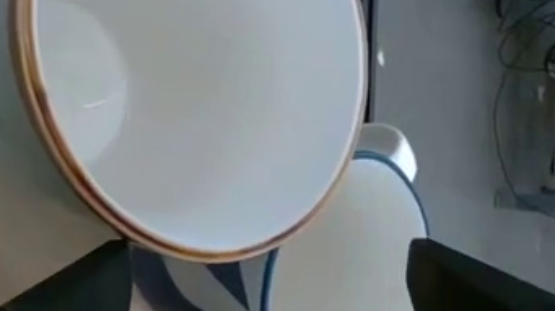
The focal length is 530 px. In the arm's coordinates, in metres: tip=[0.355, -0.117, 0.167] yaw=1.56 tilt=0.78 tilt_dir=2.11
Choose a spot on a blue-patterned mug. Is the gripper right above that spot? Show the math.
Blue-patterned mug: at (337, 297)
Spot straight below the gripper: (223, 250)
Gap right in the image: about 0.062 m
Gap up in the image: about -0.023 m
Image right, in the arm's axes = (cos(yaw), sin(yaw)) = (cos(1.56), sin(1.56)) = (0.011, 1.000)
Image up, in the arm's axes = (-sin(yaw), cos(yaw)) = (-1.000, 0.011)
Move = gap right * image right + gap up * image up = 0.062 * (0.011, 1.000) + (-0.023) * (-1.000, 0.011) = (0.024, 0.062) m
New position = tip + move = (0.355, -0.117) + (0.024, 0.062) = (0.379, -0.055) m
Length of the move = sqrt(0.024^2 + 0.062^2) = 0.066 m
Lined up (within 0.02 m)? 0.066 >= 0.02, so no
